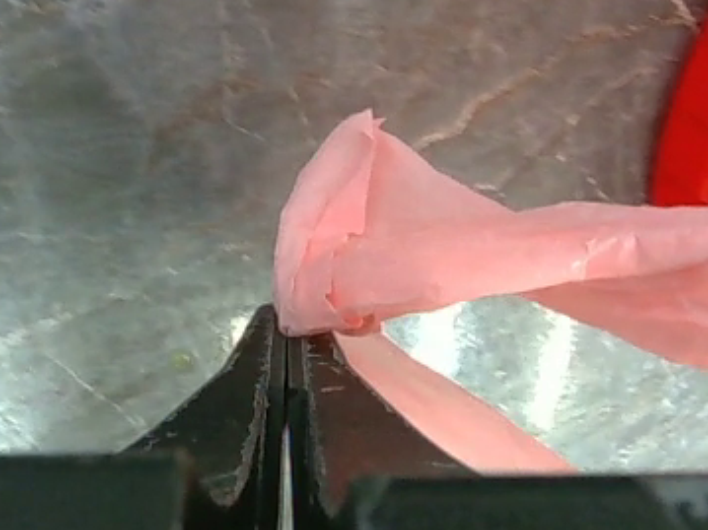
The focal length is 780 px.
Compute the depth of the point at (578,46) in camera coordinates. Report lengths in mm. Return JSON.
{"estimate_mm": 177}
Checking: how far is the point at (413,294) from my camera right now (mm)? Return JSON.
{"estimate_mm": 137}
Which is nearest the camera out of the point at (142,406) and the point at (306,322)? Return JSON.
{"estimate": "point at (306,322)"}
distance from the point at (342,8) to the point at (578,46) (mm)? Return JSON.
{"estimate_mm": 62}
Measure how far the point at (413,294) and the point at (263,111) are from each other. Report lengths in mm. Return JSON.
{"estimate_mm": 46}
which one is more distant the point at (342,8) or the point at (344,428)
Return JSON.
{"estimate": "point at (342,8)"}
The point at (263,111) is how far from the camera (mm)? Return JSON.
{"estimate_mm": 148}
